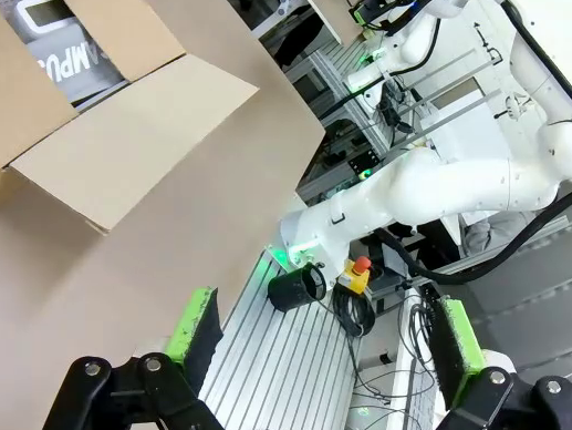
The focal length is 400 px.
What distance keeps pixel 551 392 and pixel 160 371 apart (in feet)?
0.346

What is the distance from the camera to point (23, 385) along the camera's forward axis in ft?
1.059

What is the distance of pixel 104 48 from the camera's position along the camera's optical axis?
0.510m

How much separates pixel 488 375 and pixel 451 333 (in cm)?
3.0

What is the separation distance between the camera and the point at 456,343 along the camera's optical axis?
118mm

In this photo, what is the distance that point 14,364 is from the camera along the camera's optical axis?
0.327 metres

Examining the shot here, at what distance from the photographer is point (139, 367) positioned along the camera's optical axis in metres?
0.101

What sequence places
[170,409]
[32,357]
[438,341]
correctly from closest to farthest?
[170,409] → [438,341] → [32,357]

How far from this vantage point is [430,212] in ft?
2.001

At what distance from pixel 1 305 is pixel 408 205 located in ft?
1.897

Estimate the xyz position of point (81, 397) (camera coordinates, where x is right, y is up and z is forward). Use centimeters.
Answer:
(-5.1, -4.6, 8.5)

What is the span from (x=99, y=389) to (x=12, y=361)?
350 mm

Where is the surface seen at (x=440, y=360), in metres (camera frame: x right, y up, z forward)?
(0.056, -0.053, 0.132)

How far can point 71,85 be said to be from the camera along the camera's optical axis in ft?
1.523

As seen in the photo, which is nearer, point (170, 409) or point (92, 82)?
point (170, 409)

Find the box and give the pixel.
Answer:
(110, 143)

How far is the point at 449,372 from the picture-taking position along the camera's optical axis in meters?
0.120
